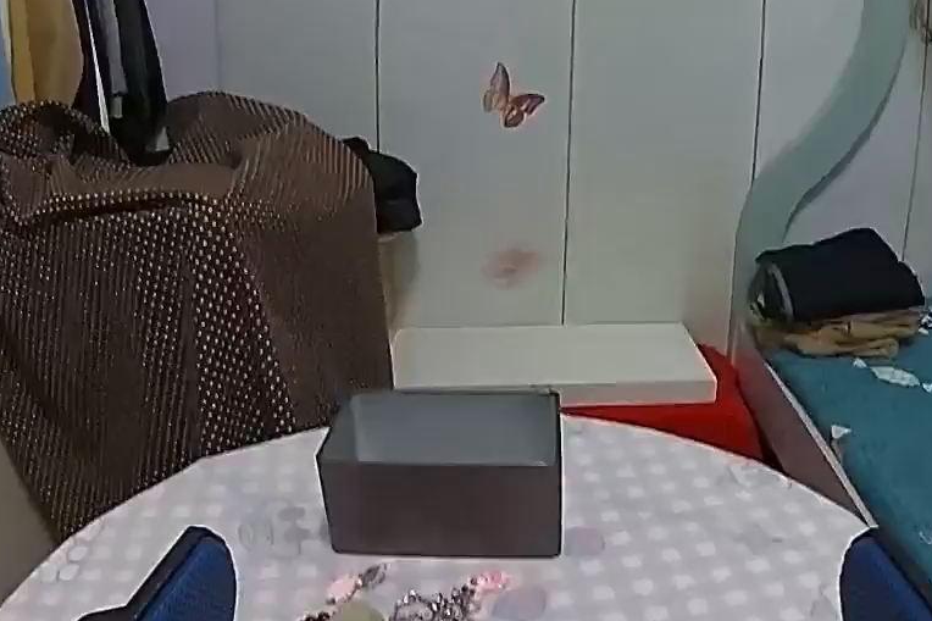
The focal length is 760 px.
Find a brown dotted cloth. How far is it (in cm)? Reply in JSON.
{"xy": [188, 308], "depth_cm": 82.1}
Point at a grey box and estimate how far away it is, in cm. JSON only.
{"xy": [432, 473], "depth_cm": 42.2}
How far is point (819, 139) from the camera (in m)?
1.51
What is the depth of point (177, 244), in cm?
79.7
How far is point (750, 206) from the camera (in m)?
1.56
